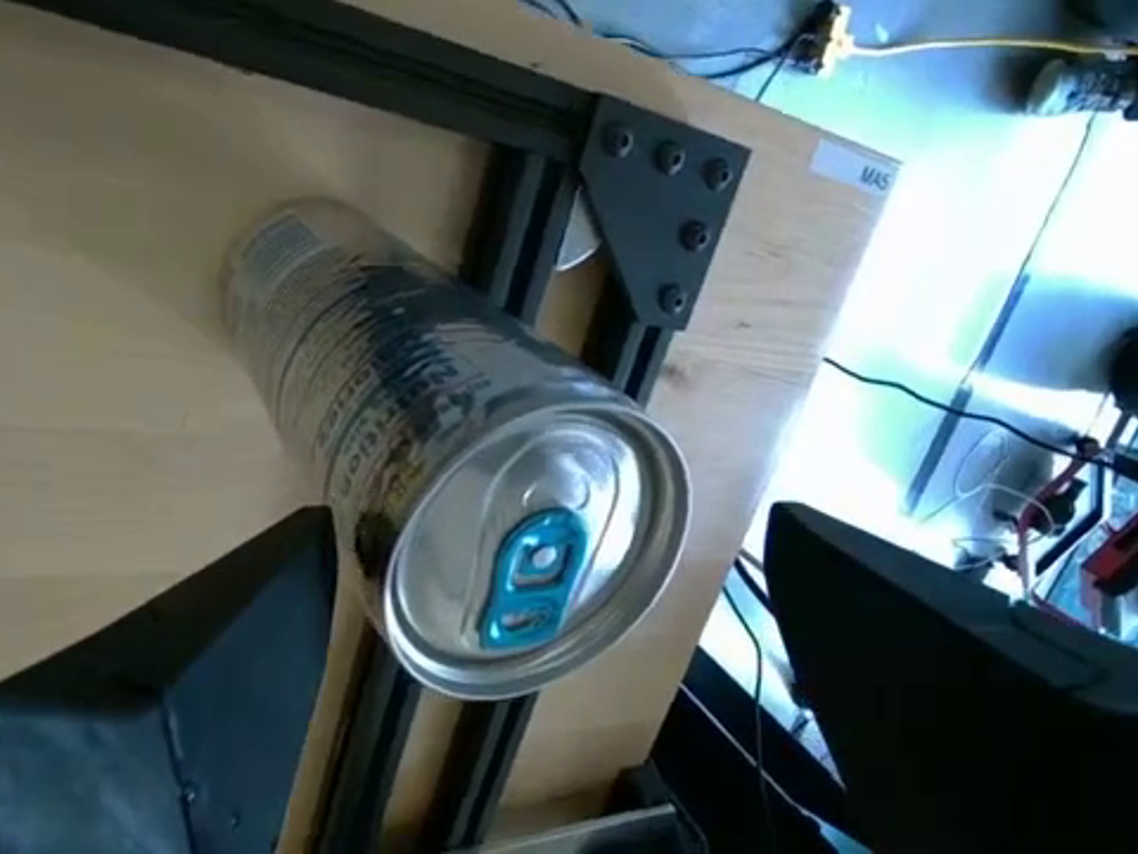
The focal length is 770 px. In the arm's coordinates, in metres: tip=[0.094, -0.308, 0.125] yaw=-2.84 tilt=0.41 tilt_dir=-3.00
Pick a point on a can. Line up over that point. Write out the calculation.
Can: pixel (475, 451)
Going straight down, the gripper lands at: (532, 535)
Offset right in the picture ≈ -0.009 m
Offset up in the picture ≈ 0.014 m
Picture right, in the arm's axes = (cos(yaw), sin(yaw)) = (cos(-2.84), sin(-2.84)) = (-0.955, -0.297)
Picture up, in the arm's axes = (-sin(yaw), cos(yaw)) = (0.297, -0.955)
Move = offset right * picture right + offset up * picture up = -0.009 * (-0.955, -0.297) + 0.014 * (0.297, -0.955) = (0.013, -0.011) m
New position = tip + move = (0.094, -0.308) + (0.013, -0.011) = (0.107, -0.319) m
Distance to move = sqrt(0.013^2 + (-0.011)^2) = 0.017 m
Lined up to begin with (within 0.02 m)? 0.017 < 0.02, so yes
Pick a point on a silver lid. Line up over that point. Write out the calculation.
Silver lid: pixel (577, 463)
Going straight down, the gripper lands at: (532, 535)
Offset right in the picture ≈ 0.009 m
Offset up in the picture ≈ 0.008 m
Picture right, in the arm's axes = (cos(yaw), sin(yaw)) = (cos(-2.84), sin(-2.84)) = (-0.955, -0.297)
Picture up, in the arm's axes = (-sin(yaw), cos(yaw)) = (0.297, -0.955)
Move = offset right * picture right + offset up * picture up = 0.009 * (-0.955, -0.297) + 0.008 * (0.297, -0.955) = (-0.006, -0.010) m
New position = tip + move = (0.094, -0.308) + (-0.006, -0.010) = (0.088, -0.318) m
Distance to move = sqrt((-0.006)^2 + (-0.010)^2) = 0.012 m
Lined up to begin with (within 0.02 m)? 0.012 < 0.02, so yes
